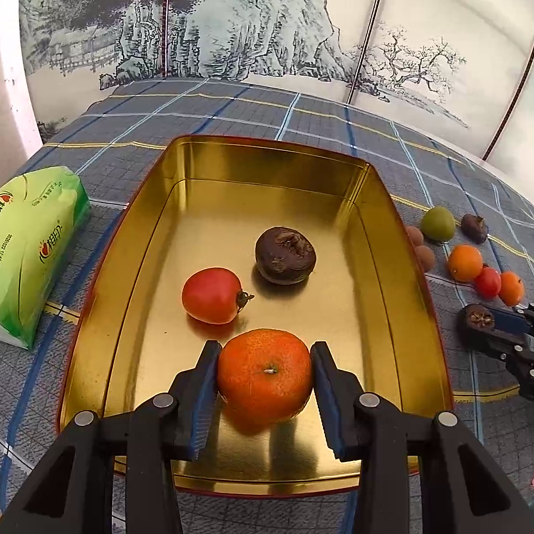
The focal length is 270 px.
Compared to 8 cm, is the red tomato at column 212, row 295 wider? no
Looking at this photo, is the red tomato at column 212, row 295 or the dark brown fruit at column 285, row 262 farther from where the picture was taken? the dark brown fruit
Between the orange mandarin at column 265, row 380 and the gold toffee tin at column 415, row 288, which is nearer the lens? the orange mandarin
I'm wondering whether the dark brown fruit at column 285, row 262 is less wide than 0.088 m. yes
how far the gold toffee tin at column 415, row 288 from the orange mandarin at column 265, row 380 approximately 11.0 cm
